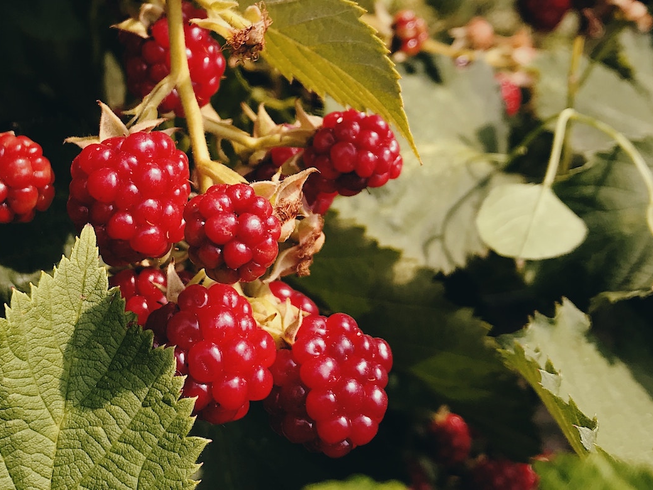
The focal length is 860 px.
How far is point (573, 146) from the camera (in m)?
0.212
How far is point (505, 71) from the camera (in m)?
0.252
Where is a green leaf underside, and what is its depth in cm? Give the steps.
Pixel: (448, 172)
Opposite edges: (412, 257), (475, 61)
Size in the image = √((475 - 412)² + (257 - 61)²) = 206 px
Real size ≈ 5.0 cm
Distance = focal length × real size / size in the image = 860 × 5.0 / 206 = 20.9 cm
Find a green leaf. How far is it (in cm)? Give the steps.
Pixel: (422, 332)
Opposite edges: (324, 234), (536, 442)
Size in the image = √((536 - 324)² + (442 - 234)²) = 297 px
Real size ≈ 5.9 cm
Distance = focal length × real size / size in the image = 860 × 5.9 / 297 = 17.1 cm
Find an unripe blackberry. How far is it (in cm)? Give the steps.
Pixel: (232, 232)
Opposite edges: (209, 188), (255, 278)
Size in the image = √((255 - 209)² + (278 - 188)²) = 101 px
Real size ≈ 1.3 cm
Distance = focal length × real size / size in the image = 860 × 1.3 / 101 = 11.1 cm
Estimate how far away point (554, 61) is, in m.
0.242
